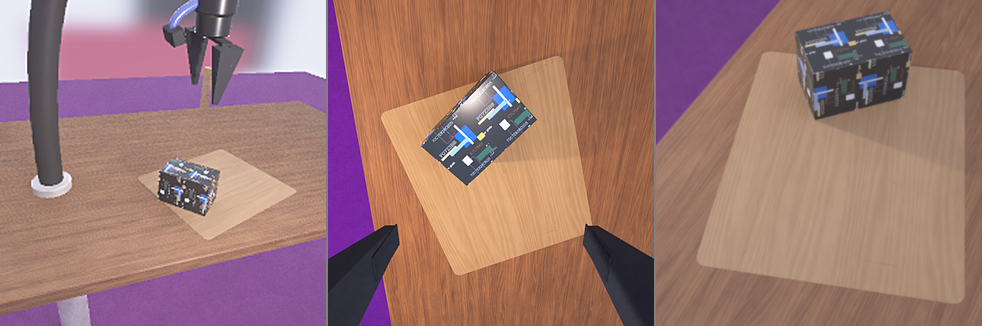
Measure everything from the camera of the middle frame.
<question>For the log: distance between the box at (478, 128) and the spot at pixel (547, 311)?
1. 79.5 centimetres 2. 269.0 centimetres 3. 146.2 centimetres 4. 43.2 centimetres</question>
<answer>4</answer>
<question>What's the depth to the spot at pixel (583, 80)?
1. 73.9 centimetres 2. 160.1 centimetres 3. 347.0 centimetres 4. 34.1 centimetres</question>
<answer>4</answer>
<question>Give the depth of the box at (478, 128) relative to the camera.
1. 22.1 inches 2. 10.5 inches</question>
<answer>2</answer>
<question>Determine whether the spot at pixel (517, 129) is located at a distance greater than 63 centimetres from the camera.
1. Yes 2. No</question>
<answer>2</answer>
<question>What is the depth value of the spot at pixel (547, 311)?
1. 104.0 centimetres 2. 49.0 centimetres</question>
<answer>2</answer>
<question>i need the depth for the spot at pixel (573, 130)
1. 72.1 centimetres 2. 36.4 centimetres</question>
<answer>2</answer>
